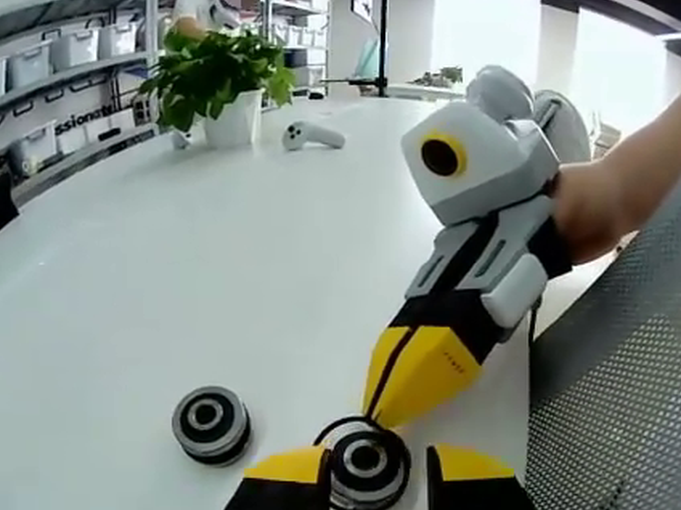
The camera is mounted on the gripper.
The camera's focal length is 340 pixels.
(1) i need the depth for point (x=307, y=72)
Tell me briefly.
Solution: In camera coordinates, point (x=307, y=72) has a depth of 387.1cm.
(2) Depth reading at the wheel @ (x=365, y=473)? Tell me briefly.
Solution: The distance from the camera to the wheel @ (x=365, y=473) is 12.3cm.
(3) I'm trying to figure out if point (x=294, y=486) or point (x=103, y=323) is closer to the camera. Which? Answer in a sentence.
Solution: Comparing point (x=294, y=486) and point (x=103, y=323), the smaller distance from the camera belongs to point (x=294, y=486).
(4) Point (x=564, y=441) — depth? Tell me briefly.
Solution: The scene depth at point (x=564, y=441) is 14.9cm.
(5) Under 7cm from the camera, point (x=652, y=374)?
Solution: No.
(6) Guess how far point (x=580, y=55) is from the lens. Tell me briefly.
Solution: Point (x=580, y=55) is at a depth of 347.4cm.
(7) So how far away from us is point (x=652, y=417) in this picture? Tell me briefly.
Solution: The scene depth at point (x=652, y=417) is 10.2cm.
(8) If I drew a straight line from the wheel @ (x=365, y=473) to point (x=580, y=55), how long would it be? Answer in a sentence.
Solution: A straight line from the wheel @ (x=365, y=473) to point (x=580, y=55) would be 573.9cm long.
